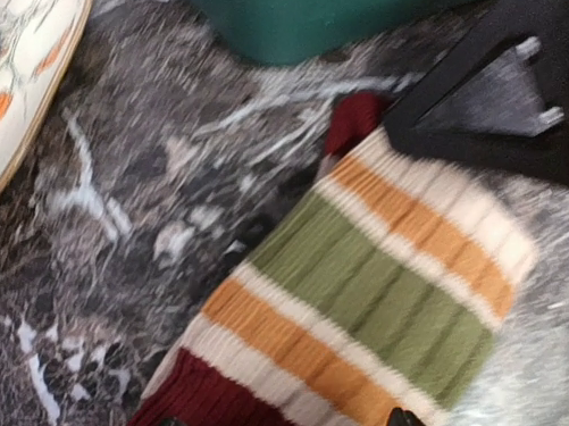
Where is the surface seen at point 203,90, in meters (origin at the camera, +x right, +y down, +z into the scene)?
(-0.034, -0.052, 0.159)

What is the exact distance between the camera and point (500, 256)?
131 mm

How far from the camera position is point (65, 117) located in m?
0.149

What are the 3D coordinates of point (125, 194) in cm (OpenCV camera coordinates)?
(-6.0, -0.7, 13.9)

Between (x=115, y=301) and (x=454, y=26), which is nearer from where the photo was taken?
(x=115, y=301)

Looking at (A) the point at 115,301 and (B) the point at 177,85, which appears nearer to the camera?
(A) the point at 115,301

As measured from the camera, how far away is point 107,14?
0.175 m

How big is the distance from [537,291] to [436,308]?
5.9cm

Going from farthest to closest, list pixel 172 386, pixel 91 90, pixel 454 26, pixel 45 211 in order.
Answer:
1. pixel 454 26
2. pixel 91 90
3. pixel 45 211
4. pixel 172 386

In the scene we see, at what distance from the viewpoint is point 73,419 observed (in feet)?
0.351

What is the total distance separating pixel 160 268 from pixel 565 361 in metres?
0.168

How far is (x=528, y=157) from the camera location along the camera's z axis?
104 mm

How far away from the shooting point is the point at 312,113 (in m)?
0.159

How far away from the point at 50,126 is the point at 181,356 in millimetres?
114

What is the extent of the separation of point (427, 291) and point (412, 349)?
0.80 inches

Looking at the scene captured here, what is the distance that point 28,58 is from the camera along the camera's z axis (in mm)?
148

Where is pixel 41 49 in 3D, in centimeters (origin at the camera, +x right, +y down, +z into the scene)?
(-11.4, -7.9, 14.9)

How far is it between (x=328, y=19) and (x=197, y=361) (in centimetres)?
13.5

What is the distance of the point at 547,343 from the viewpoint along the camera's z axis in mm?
130

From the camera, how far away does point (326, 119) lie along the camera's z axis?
0.518 feet

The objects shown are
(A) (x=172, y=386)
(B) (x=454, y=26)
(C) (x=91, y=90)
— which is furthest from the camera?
(B) (x=454, y=26)

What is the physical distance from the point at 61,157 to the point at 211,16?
0.291 feet

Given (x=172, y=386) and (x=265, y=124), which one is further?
(x=265, y=124)
